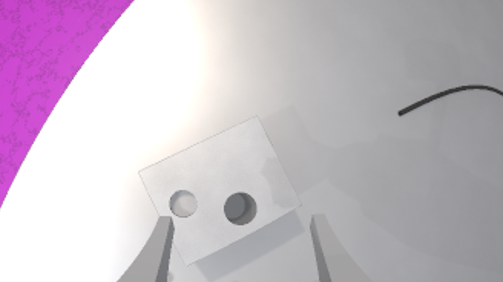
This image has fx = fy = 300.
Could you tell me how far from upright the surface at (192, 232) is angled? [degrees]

90

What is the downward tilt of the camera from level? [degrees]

76

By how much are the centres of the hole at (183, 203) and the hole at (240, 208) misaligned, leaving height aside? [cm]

3.9

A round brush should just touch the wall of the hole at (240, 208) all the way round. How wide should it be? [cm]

2.3

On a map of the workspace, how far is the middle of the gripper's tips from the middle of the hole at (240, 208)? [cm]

1.1

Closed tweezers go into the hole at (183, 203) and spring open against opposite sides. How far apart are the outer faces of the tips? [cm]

1.9

